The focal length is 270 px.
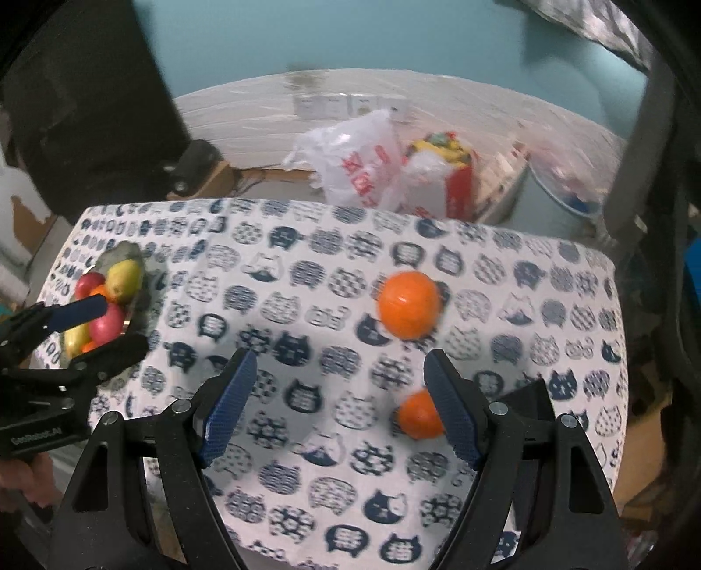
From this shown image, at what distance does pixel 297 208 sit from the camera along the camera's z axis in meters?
0.339

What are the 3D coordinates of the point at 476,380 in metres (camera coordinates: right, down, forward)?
(0.141, 0.099, 0.238)

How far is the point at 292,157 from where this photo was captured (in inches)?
27.73

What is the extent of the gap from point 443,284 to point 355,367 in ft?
0.428

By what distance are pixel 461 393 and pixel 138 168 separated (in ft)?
3.448

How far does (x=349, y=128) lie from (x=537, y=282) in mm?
600

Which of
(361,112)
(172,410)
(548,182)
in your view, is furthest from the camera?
(361,112)

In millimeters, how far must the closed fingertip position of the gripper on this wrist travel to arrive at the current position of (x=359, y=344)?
149

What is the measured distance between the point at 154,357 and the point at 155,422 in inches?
9.99

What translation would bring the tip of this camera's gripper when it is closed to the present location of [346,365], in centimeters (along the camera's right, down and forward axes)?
(0.7, 4.5, 13.6)

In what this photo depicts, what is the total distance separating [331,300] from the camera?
29.8 cm

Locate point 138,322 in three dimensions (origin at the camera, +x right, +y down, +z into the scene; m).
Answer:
(-0.289, 0.055, 0.308)

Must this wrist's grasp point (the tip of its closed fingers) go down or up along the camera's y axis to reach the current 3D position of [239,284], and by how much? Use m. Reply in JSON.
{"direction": "up", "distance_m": 0.036}

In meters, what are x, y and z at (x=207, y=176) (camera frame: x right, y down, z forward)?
(-0.494, -0.404, 0.878)

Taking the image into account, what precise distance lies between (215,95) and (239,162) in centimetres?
30.9

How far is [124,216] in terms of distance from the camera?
0.427 meters

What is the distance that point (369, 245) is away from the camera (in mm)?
310

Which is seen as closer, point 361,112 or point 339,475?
point 339,475

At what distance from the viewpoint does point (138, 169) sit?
686 mm

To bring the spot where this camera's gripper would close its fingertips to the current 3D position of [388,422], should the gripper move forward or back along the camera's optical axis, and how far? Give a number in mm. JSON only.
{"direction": "forward", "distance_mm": 103}

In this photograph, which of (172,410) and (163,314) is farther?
(163,314)

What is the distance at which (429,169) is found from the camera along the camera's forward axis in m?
0.532

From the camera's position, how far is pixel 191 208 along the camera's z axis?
383 millimetres

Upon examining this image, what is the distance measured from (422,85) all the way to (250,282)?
0.653 meters

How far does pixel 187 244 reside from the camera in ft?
1.161

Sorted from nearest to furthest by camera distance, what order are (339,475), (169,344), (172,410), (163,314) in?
1. (172,410)
2. (339,475)
3. (169,344)
4. (163,314)
